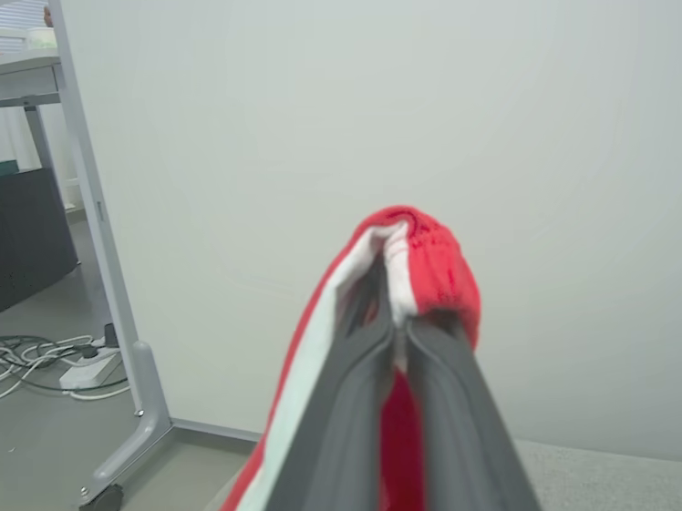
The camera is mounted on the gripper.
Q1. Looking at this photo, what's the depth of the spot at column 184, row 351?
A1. 877 millimeters.

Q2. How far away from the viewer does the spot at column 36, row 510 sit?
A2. 880 millimeters.

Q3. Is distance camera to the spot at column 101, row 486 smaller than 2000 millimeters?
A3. Yes.

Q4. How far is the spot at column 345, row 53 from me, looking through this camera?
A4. 551 millimeters.

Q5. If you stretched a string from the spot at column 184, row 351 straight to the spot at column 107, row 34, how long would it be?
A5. 536 millimeters.

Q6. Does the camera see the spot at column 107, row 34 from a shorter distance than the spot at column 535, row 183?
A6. No.

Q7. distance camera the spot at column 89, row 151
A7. 782 millimeters.

